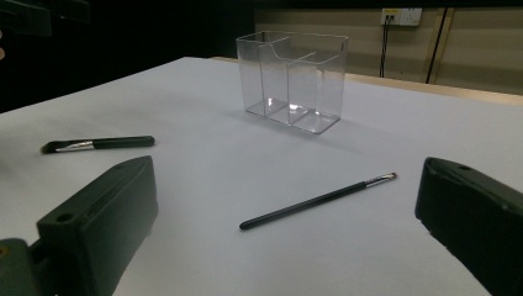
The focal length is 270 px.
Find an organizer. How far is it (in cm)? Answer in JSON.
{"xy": [292, 63], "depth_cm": 29.1}
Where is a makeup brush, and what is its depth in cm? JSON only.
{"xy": [73, 144], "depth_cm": 32.7}
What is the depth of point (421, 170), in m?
0.246
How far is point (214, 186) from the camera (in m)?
0.252
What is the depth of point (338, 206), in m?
0.219
